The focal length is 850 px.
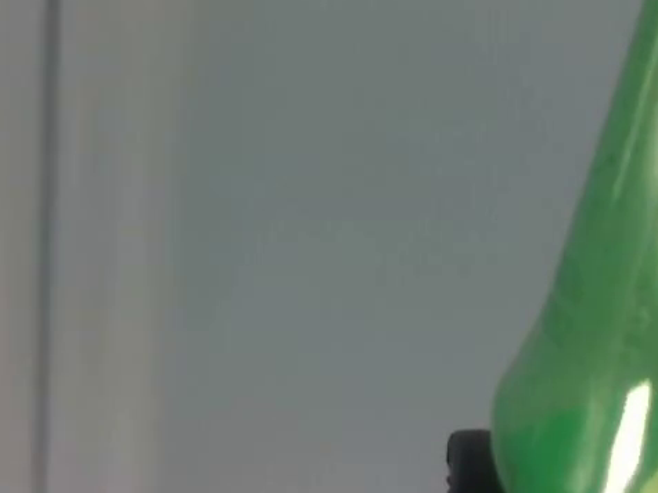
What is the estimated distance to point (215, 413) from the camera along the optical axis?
1.087 ft

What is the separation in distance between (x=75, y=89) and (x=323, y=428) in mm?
160

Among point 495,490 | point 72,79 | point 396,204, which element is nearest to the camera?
point 495,490

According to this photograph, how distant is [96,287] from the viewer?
0.333 metres

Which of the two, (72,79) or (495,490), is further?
(72,79)

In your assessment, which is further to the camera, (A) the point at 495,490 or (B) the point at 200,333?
(B) the point at 200,333

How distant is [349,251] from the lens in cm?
31.0

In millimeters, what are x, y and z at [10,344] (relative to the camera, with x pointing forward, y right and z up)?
(344, -127, -39)

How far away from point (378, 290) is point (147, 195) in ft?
0.310

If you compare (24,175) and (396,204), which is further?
(24,175)

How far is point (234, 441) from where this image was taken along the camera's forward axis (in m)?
0.333

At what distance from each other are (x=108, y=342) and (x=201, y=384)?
0.040 m

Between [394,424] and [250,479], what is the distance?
6.2 centimetres

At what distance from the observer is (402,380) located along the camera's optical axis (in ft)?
1.044

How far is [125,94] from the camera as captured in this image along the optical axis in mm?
323

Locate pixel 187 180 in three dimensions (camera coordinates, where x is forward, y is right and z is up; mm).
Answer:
(320, -53, 25)

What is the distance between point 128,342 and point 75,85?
0.100m

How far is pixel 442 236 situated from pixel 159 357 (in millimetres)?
119

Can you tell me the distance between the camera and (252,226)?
318mm

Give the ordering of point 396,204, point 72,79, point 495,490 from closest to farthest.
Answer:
point 495,490 < point 396,204 < point 72,79

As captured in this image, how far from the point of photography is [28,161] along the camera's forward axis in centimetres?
33.4

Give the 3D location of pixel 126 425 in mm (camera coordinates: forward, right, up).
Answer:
(338, -80, -71)

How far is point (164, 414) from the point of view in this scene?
1.099ft
